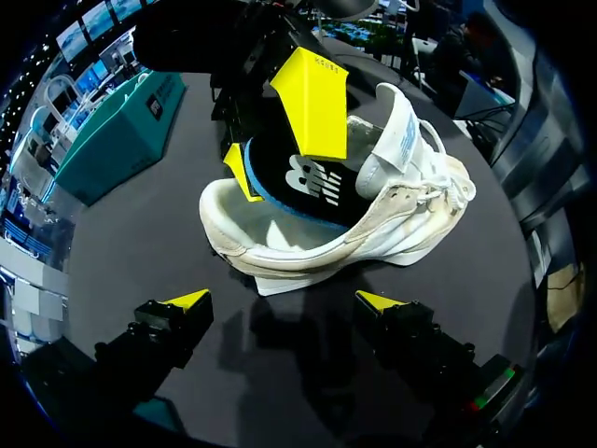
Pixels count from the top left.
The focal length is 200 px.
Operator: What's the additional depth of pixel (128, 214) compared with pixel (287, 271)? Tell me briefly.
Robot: Compared with pixel (287, 271), pixel (128, 214) is farther from the lens by 13.5 centimeters.
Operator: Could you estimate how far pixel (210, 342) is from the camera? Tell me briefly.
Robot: The camera sees pixel (210, 342) at a depth of 17.4 centimeters.
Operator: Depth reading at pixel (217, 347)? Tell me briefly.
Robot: From the lens, pixel (217, 347) is about 17.1 centimeters away.
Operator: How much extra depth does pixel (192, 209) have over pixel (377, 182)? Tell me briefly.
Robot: Depth-wise, pixel (192, 209) exceeds pixel (377, 182) by 15.2 centimeters.
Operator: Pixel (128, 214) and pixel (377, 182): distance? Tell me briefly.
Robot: The vector from pixel (128, 214) to pixel (377, 182) has a length of 38.0 centimeters.
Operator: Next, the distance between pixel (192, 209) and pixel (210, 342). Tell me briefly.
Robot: A straight line from pixel (192, 209) to pixel (210, 342) would be 17.2 centimeters long.
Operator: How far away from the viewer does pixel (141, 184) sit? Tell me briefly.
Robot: In this image, the depth of pixel (141, 184) is roughly 28.9 centimeters.
